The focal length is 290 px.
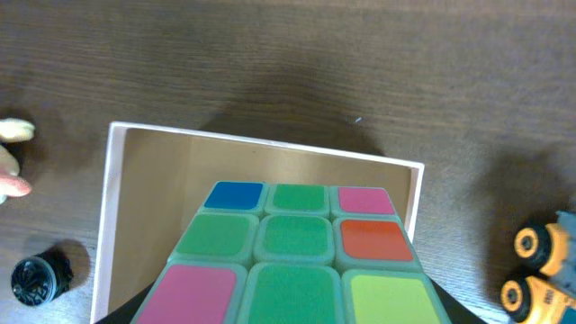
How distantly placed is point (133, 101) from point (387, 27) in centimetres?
25.3

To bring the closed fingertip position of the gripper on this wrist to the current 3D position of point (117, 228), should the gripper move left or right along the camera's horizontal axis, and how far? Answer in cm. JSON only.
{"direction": "left", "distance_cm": 11.2}

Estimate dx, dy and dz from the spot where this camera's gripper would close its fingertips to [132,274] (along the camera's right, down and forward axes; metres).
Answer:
(-0.111, 0.048, 0.117)

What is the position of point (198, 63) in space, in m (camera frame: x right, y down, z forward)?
(-0.084, -0.095, 0.283)

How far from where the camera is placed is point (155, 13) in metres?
0.290

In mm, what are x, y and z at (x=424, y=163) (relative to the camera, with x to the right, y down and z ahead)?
(119, 2, 248)

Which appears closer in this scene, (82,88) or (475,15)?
(475,15)

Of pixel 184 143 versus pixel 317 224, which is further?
pixel 184 143

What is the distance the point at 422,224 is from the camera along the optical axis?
0.817 ft

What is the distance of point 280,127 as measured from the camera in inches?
10.58

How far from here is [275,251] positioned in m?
0.077

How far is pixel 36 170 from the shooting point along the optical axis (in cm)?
31.5

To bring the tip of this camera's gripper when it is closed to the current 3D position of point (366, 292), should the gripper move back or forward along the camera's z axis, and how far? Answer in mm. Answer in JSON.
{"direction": "back", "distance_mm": 30}

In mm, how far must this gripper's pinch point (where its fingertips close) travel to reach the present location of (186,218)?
214

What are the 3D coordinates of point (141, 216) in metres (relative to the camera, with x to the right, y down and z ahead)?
(-0.105, 0.041, 0.213)

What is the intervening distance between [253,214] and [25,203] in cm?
35.8

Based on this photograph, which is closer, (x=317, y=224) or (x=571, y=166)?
(x=317, y=224)

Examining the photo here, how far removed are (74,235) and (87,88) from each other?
0.156 metres

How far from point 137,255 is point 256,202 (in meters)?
0.163

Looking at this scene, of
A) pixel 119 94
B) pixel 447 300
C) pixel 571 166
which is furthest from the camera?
pixel 119 94

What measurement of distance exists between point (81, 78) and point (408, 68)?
325mm

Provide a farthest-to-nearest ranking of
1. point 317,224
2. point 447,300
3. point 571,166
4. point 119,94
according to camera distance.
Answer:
point 119,94, point 571,166, point 317,224, point 447,300

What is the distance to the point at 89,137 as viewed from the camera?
0.304 m

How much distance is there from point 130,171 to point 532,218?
1.017 ft

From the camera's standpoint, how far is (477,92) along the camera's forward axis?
0.241 m

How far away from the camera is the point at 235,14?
276mm

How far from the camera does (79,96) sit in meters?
0.305
